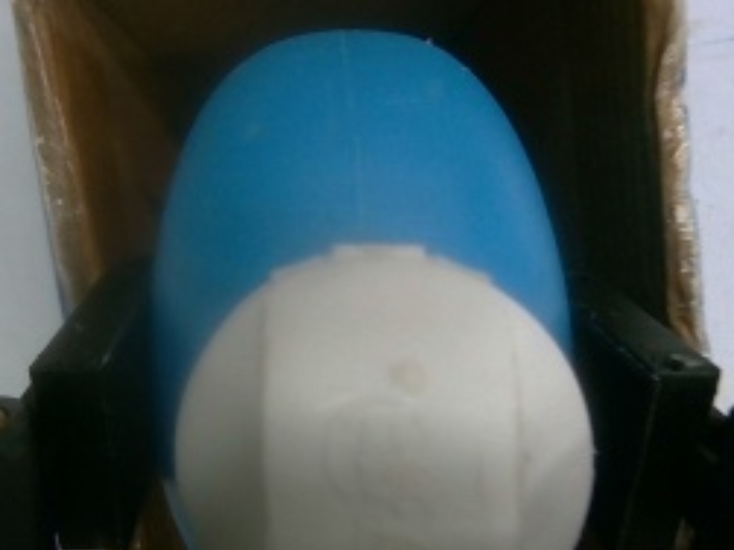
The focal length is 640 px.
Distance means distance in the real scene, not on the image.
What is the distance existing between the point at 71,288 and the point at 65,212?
0.020 m

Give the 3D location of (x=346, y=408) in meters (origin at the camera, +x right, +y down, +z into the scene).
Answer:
(-0.002, 0.012, 0.057)

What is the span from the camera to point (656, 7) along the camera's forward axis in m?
0.103

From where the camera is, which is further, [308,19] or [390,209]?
[308,19]

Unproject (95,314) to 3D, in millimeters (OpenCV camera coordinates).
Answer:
(-35, 5, 78)

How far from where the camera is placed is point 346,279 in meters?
0.066

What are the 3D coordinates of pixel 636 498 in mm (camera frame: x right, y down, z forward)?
(32, 27, 80)

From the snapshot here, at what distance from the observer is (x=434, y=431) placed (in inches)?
2.25

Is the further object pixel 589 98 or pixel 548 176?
pixel 548 176

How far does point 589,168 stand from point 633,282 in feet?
0.124

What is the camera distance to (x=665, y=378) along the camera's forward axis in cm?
7.4

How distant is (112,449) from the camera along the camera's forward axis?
70 mm

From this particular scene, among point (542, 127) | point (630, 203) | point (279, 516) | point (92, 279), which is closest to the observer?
point (279, 516)

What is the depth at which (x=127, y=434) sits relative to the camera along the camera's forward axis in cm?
7.4

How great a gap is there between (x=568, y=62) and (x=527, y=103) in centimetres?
2.2

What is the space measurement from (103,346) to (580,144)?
9.8 cm

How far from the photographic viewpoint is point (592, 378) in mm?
86

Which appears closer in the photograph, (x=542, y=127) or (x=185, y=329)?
(x=185, y=329)

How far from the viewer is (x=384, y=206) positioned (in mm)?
72

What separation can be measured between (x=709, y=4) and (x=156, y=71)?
22.5cm

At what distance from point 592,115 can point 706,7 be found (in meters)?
0.188

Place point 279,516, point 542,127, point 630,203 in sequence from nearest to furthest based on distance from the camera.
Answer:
1. point 279,516
2. point 630,203
3. point 542,127

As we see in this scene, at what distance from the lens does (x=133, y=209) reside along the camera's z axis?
11.3 cm
